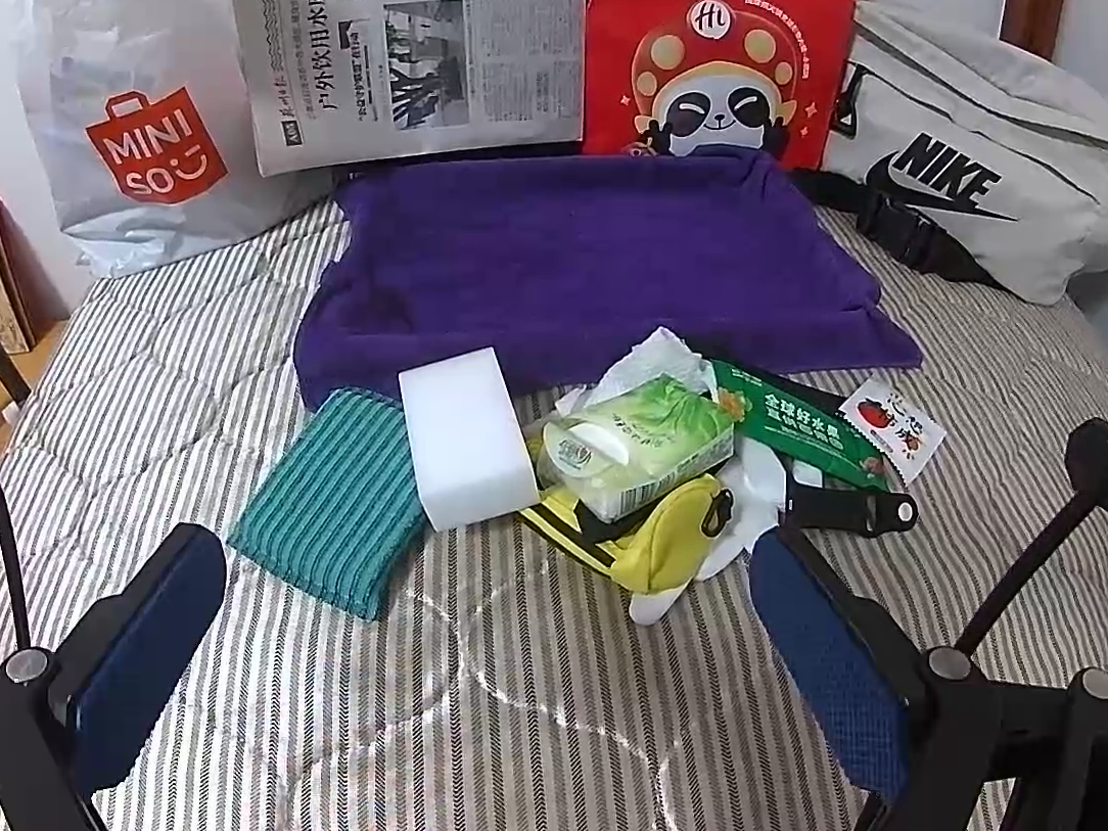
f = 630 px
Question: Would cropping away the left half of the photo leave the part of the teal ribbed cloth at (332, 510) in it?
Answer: no

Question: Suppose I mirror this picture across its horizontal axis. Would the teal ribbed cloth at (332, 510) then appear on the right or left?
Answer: left

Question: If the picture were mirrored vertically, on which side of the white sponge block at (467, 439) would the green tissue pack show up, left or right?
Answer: right

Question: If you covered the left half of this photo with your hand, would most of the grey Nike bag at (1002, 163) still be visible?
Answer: yes

